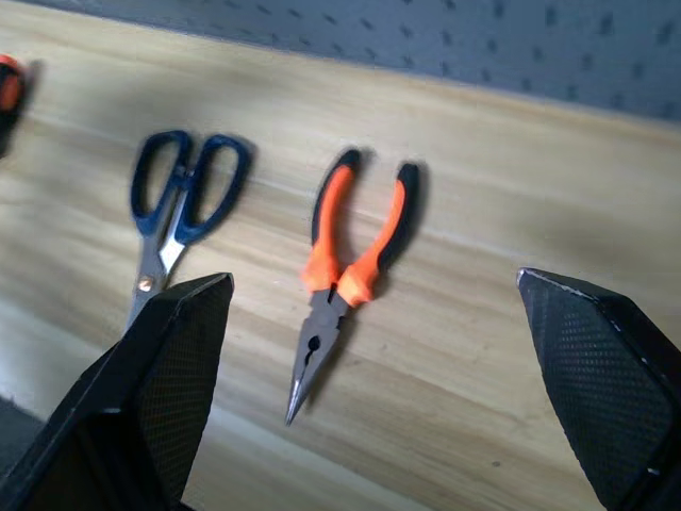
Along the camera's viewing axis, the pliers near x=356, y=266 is 9.4 inches out.
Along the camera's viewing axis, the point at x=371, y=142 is 10.5 inches out.
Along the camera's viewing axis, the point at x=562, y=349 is 3.3 inches out.
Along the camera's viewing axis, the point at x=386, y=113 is 10.7 inches out.
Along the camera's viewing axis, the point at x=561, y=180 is 9.3 inches out.
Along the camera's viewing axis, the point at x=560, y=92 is 9.5 inches out.
